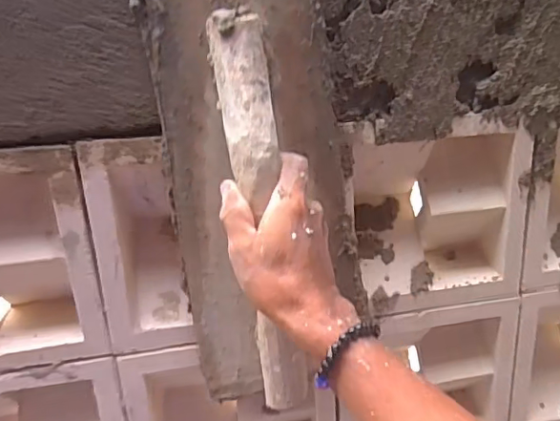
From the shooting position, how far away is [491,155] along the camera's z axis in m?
0.509

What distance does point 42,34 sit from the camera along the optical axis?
0.407 meters

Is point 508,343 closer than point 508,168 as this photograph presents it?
No

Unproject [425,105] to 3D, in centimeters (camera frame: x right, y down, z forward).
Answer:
(12.8, -9.2, 45.8)

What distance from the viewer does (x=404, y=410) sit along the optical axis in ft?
1.145

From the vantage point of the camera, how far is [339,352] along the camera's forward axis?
1.203 feet

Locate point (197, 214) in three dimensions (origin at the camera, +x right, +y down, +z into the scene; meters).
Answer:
(-0.066, 0.002, 0.467)

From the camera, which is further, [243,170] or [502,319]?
[502,319]

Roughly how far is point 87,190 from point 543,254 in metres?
0.441

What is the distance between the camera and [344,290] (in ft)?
1.642

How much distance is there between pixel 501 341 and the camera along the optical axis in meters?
0.577

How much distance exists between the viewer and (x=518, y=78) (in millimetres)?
457

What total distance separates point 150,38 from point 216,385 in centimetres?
31.4

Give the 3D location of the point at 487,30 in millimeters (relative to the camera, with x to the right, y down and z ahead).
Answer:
(179, -156, 437)

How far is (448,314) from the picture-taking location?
54.5 cm

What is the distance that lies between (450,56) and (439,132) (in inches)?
2.66

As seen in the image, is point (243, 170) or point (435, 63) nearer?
point (243, 170)

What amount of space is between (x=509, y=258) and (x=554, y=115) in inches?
5.96

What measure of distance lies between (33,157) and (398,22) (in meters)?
0.307

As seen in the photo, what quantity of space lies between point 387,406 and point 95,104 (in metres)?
0.305

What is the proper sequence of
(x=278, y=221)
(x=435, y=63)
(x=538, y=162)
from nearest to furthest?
(x=278, y=221)
(x=435, y=63)
(x=538, y=162)

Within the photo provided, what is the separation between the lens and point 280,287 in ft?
1.254

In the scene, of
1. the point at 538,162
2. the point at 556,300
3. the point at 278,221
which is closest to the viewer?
the point at 278,221
